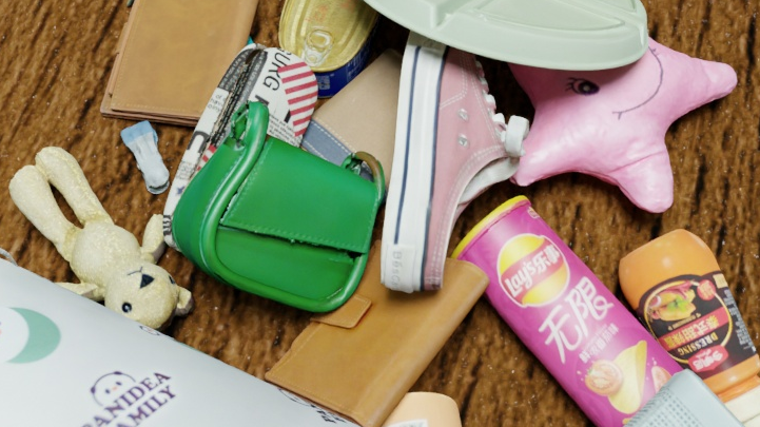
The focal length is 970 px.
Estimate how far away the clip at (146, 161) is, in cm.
73.3
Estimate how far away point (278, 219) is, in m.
0.614
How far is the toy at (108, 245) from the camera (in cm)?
67.7
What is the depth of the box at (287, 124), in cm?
68.9
